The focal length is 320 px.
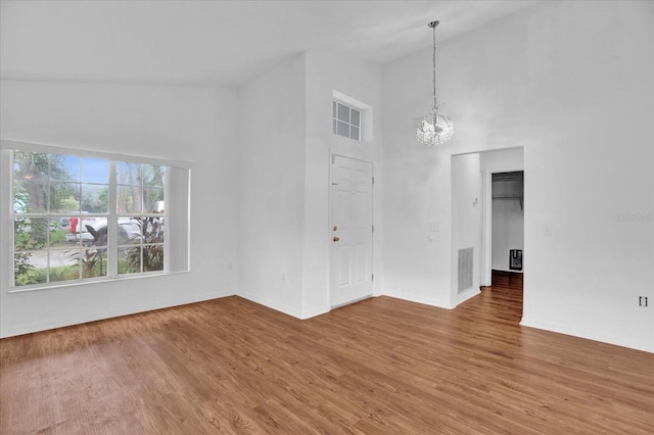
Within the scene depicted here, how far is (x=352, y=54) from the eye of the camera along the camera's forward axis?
15.0ft

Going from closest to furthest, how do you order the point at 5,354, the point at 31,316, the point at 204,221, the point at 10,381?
the point at 10,381 < the point at 5,354 < the point at 31,316 < the point at 204,221

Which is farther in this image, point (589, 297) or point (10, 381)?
point (589, 297)

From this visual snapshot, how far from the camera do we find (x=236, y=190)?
530 centimetres

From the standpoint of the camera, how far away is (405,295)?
4949 mm

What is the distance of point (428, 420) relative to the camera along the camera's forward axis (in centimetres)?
204

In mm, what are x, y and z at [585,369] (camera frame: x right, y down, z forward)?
(2234, 1314, 2732)

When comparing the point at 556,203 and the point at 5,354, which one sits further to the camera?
the point at 556,203

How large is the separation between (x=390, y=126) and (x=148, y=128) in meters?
3.59

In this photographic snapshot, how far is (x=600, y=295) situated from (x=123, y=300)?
5655 mm

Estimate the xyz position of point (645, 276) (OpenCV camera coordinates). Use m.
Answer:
(3.16, 0.58, 3.13)

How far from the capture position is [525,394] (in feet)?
7.63

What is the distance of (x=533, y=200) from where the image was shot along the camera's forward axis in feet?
12.4

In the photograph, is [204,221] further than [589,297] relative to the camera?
Yes

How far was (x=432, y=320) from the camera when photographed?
13.1 ft

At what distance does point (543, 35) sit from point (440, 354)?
149 inches

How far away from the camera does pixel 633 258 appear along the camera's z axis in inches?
126

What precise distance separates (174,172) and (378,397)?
13.3 ft

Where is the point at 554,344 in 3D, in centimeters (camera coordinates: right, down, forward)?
(233, 130, 323)

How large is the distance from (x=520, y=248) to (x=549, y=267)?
4.08 m

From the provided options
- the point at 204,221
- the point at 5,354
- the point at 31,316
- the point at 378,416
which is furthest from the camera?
the point at 204,221

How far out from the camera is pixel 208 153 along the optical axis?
196 inches

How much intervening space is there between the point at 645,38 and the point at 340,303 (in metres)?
4.47
